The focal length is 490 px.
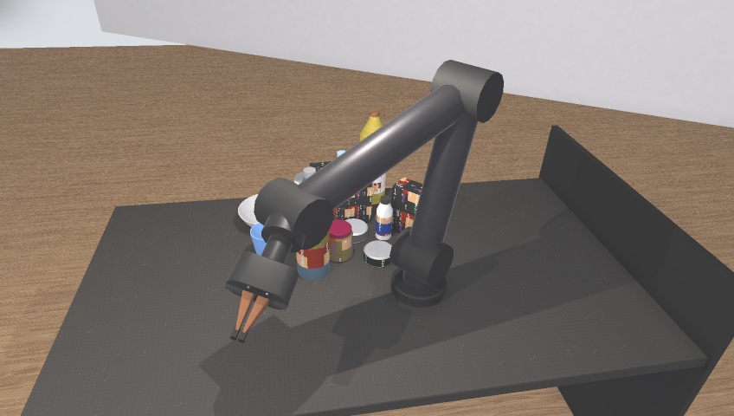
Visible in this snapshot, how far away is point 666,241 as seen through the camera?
1.23 m

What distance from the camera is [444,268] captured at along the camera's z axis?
1.22 m

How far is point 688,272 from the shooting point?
1164 mm

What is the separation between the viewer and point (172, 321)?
46.15 inches

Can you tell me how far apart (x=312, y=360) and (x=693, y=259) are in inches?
35.86

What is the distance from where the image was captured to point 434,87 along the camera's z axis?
1.07 metres

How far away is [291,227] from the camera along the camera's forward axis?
92.5 cm

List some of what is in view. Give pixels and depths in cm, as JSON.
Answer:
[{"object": "jar", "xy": [340, 241], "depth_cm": 132.7}, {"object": "bottle", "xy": [383, 218], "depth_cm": 142.2}, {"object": "can", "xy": [377, 253], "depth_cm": 135.5}]

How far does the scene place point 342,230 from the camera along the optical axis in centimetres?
133.7

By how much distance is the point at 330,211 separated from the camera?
98.5cm

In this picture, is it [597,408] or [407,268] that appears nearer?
[407,268]

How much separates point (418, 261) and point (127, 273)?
2.545 feet

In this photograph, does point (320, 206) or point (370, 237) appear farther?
point (370, 237)

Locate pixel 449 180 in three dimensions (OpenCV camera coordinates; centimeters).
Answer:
(18.7, -6.2, 111.3)

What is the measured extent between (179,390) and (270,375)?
18.5cm

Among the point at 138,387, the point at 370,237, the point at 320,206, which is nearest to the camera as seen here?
the point at 320,206

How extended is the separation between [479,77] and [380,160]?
27.0 centimetres

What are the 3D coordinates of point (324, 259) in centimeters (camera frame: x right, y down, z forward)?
(-11.2, 13.5, 128.6)
